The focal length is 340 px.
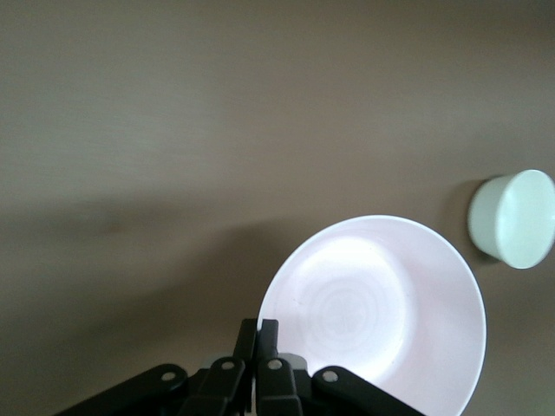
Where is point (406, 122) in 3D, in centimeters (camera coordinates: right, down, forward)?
(13.6, -9.6, 36.1)

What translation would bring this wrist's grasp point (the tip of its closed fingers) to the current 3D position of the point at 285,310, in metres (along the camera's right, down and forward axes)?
(0.014, -0.005, 0.029)

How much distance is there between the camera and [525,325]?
49.4cm

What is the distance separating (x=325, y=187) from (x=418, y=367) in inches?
7.18

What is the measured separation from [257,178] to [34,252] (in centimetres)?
17.5

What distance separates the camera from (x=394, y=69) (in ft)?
1.136

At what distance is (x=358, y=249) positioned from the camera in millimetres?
198

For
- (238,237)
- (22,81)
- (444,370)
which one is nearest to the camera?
(444,370)

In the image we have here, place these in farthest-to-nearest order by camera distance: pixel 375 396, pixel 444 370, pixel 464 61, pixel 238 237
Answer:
pixel 464 61 > pixel 238 237 > pixel 444 370 > pixel 375 396

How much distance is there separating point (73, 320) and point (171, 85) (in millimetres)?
193

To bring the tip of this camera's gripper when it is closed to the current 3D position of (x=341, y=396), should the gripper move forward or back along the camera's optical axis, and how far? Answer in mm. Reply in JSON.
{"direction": "back", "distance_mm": 65}

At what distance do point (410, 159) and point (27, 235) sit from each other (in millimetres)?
355

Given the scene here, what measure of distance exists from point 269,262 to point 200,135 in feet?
0.418

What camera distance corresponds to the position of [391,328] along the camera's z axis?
201 mm

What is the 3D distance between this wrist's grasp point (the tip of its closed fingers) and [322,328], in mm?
50

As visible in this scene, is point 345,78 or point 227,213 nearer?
point 227,213

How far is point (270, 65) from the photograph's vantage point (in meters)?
0.291

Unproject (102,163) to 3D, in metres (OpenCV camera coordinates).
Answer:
(-0.131, -0.036, 0.246)

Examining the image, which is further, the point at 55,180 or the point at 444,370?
the point at 55,180

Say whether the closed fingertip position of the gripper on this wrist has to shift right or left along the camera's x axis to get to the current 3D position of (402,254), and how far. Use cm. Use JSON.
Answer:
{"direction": "right", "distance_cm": 7.9}

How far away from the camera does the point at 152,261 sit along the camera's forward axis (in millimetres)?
268

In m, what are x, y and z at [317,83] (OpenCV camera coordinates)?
(0.035, -0.119, 0.312)

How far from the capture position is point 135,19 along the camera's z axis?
0.804 ft

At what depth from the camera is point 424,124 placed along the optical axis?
371 millimetres

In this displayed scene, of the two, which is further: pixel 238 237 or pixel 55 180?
pixel 238 237

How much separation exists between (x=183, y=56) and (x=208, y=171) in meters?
0.091

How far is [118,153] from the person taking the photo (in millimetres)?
250
